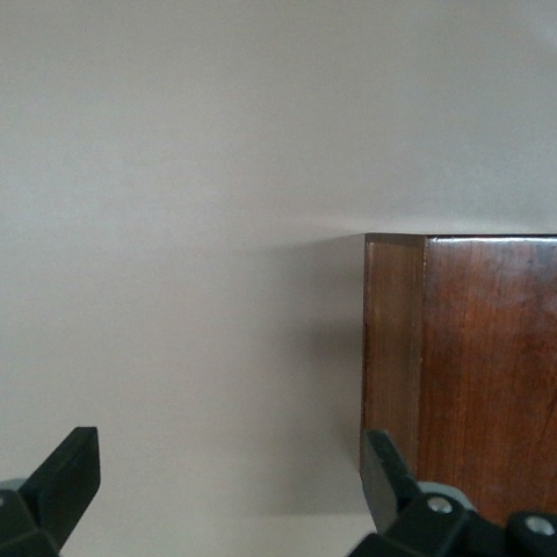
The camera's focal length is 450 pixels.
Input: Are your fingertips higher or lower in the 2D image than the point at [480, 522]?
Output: The fingertips are higher in the 2D image.
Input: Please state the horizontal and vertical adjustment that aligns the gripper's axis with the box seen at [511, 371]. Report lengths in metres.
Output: Move 0.244m right and 0.042m down.
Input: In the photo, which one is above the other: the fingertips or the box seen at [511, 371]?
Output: The box seen at [511, 371] appears above the fingertips in the photo.
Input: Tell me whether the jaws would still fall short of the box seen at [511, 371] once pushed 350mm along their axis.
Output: No.
